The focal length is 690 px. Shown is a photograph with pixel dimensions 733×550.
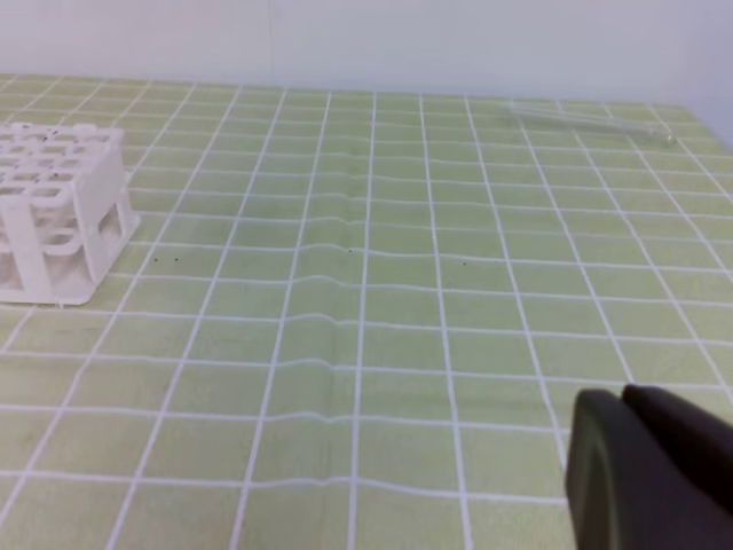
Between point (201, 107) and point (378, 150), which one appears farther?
point (201, 107)

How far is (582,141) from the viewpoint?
650 mm

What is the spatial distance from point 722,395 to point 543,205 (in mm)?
218

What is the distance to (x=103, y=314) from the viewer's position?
0.40m

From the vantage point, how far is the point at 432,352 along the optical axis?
1.244ft

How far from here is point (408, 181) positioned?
56.4 cm

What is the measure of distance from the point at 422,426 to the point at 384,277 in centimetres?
13.2

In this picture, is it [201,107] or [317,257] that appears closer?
[317,257]

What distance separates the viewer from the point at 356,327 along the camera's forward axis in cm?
39.6

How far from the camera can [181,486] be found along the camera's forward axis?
29.9 centimetres

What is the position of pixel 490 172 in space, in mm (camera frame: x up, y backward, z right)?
(102, -585, 114)

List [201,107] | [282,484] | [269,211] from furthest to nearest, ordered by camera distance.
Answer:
[201,107]
[269,211]
[282,484]

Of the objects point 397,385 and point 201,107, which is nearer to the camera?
point 397,385

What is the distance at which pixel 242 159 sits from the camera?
0.59m

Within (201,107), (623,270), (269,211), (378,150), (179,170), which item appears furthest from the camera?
(201,107)

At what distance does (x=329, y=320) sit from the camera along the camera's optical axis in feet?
1.31

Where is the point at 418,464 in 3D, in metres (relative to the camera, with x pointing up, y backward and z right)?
(-0.076, -0.312, 0.029)

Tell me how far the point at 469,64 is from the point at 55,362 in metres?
0.55

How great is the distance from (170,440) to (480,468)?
14.1 centimetres

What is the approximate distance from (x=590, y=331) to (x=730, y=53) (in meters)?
0.49

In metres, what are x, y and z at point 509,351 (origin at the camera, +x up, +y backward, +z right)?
(-0.031, -0.383, 0.085)

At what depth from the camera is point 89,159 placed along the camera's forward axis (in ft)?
1.34

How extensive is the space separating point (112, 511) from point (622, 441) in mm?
248
